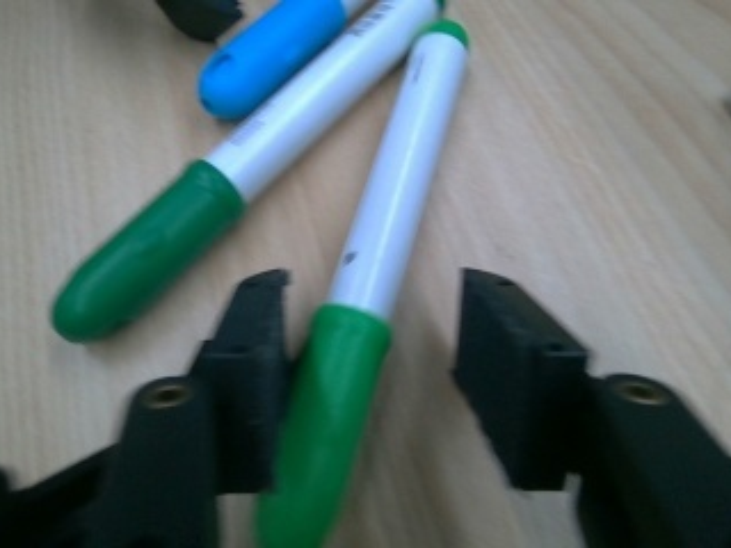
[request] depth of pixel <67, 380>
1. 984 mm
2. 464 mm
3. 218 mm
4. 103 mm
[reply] 4. 103 mm
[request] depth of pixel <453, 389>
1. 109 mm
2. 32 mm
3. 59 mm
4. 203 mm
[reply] 1. 109 mm
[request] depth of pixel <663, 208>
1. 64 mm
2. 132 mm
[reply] 2. 132 mm
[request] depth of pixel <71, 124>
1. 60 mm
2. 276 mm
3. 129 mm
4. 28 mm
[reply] 3. 129 mm
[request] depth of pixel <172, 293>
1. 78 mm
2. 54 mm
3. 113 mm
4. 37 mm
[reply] 3. 113 mm
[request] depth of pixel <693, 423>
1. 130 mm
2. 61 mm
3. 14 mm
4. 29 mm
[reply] 2. 61 mm
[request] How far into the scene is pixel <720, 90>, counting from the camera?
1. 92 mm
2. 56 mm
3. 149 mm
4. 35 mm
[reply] 3. 149 mm
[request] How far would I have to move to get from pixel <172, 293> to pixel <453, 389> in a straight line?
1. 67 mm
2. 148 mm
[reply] 1. 67 mm
